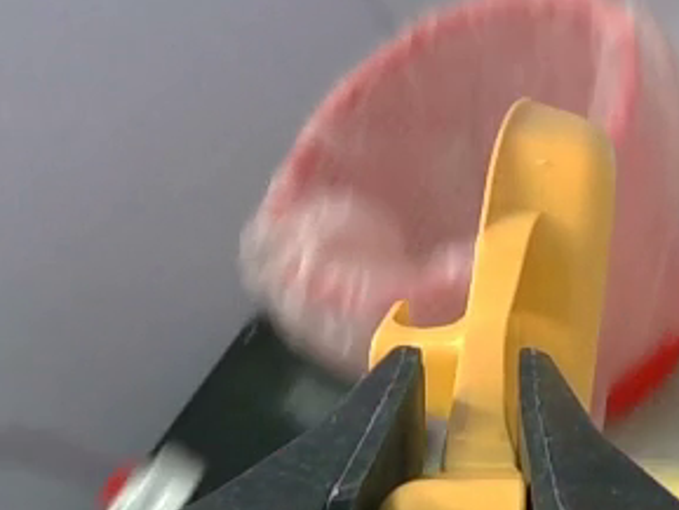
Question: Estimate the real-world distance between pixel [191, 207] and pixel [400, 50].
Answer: 31.4 centimeters

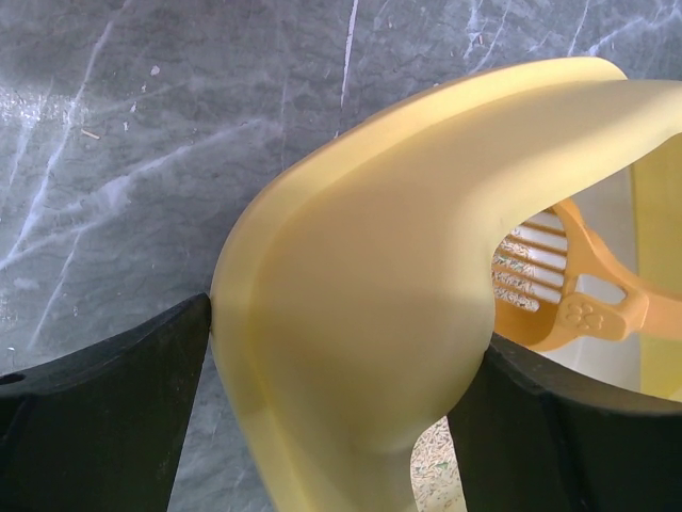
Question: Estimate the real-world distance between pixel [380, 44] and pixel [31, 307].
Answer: 23.3 centimeters

